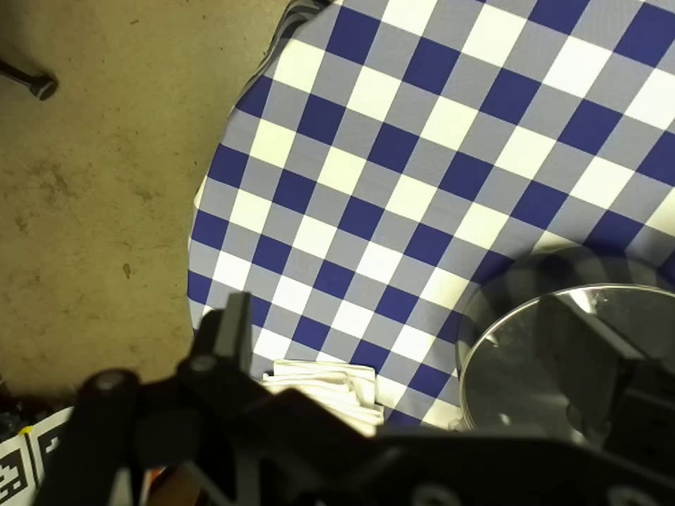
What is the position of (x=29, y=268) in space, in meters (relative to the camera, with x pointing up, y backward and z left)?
(-0.054, -1.664, 1.040)

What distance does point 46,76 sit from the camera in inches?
53.30

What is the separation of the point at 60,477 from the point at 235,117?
1.734 ft

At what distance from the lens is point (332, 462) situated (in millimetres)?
82

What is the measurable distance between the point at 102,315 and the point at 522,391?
153.3 cm

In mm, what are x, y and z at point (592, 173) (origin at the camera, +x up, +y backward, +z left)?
(80, -539, -252)

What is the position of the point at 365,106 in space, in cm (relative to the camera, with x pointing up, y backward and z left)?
(15.2, -54.1, -2.8)

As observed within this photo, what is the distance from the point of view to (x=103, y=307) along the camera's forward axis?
5.567 ft

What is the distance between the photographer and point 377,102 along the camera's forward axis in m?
0.537

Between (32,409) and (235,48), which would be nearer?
(235,48)

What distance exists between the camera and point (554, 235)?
570 millimetres

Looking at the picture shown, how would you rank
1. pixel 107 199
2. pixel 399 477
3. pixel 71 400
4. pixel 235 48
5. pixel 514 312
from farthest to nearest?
pixel 71 400
pixel 107 199
pixel 235 48
pixel 514 312
pixel 399 477

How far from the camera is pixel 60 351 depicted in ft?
5.954

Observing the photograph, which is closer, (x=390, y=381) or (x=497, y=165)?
(x=497, y=165)

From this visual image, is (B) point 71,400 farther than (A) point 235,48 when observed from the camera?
Yes

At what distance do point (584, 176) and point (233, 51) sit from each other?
100.2 centimetres

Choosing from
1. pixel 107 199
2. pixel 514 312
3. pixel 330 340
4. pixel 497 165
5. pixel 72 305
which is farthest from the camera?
pixel 72 305

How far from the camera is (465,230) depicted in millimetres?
584

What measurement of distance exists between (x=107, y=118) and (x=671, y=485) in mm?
1550

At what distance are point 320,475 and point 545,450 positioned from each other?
44 millimetres

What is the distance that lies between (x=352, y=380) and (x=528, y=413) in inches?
8.58

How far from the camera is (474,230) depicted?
58.2cm

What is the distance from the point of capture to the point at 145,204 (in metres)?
1.504
